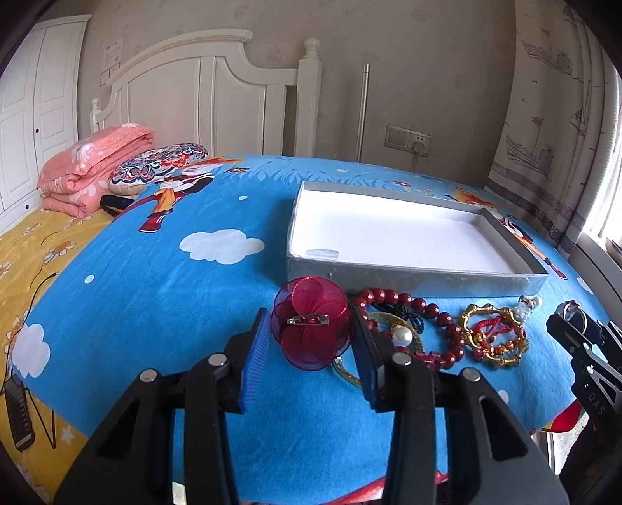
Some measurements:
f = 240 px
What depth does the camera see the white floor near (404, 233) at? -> That's 0.266 metres.
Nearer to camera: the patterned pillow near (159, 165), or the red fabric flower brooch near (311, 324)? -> The red fabric flower brooch is closer.
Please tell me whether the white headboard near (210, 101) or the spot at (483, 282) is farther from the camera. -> Farther: the white headboard near (210, 101)
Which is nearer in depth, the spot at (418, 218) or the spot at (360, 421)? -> That would be the spot at (360, 421).
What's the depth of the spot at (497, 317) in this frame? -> It's about 0.158 metres away.
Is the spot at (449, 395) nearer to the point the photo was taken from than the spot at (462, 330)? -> yes
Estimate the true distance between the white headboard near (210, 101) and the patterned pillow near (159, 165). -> Close to 0.445 metres.
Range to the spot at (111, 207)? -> About 0.575 metres.
